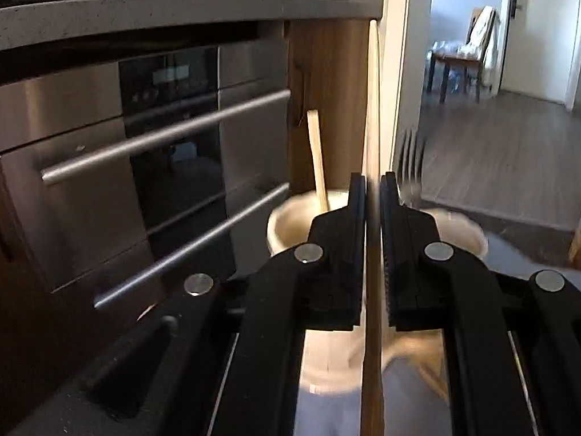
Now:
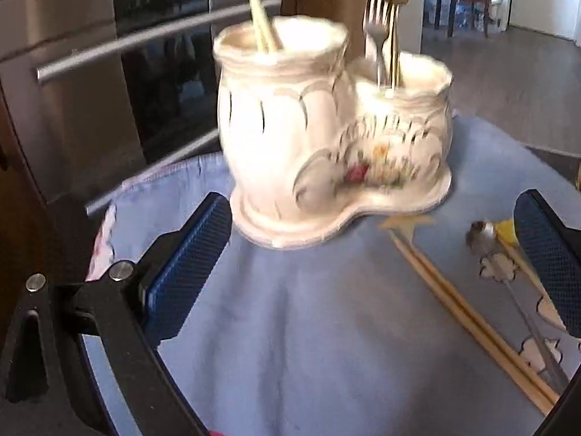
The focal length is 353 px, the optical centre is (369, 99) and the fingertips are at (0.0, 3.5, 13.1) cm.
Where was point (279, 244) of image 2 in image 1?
[323, 390]
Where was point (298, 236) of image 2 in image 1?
[341, 384]
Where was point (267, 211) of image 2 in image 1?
[316, 366]
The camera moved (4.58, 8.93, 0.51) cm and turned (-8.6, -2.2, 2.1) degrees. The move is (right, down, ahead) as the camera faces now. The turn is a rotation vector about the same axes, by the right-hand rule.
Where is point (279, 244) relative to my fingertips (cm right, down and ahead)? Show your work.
In image 1: (323, 390)
Lens distortion: significant, but it mostly cancels in the depth
With the camera's turn undone = (323, 390) rotated by (8.6, 2.2, -2.1) degrees = (349, 311)
Disparity in x = 349 − 279 = 70 px
Pixels from centre = 349 − 369 = -20 px
Depth = (focal length × move right − pixels from centre × move ahead) ÷ disparity = (353 × 4.58 − (-20) × 0.51) ÷ 70 = (1616.74 − (-10.2)) ÷ 70 = 1626.94 ÷ 70 = 23.2 cm
Right of the camera ≈ -6.5 cm
Down from the camera ≈ 10.4 cm
Offset = (right, down, depth) − fingertips = (-6.5, 10.4, 23.2) − (0.0, 3.5, 13.1) = (-6.5, 6.9, 10.1) cm
Between the fingers? no
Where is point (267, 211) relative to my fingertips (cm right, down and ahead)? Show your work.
In image 1: (316, 366)
Lens distortion: too large to triangulate
Depth by eye ≈ 22.7 cm
Right of the camera ≈ -7.0 cm
Down from the camera ≈ 7.7 cm
Offset = (right, down, depth) − fingertips = (-7.0, 7.7, 22.7) − (0.0, 3.5, 13.1) = (-7.0, 4.2, 9.6) cm
Between the fingers? no
